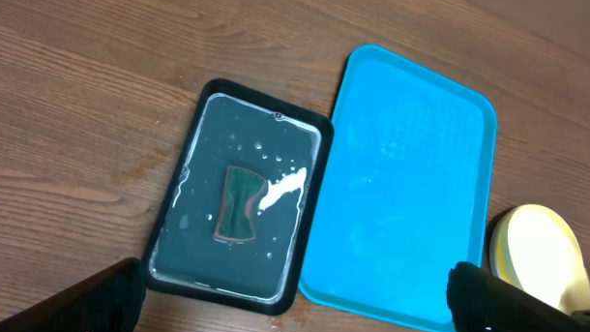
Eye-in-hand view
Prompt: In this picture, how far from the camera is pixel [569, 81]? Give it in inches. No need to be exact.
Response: 26 inches

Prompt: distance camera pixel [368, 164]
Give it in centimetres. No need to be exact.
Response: 49 centimetres

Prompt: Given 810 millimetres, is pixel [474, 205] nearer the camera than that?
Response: Yes

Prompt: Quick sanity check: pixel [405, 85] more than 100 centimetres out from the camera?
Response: No

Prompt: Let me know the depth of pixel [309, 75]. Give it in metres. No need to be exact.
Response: 0.49 metres

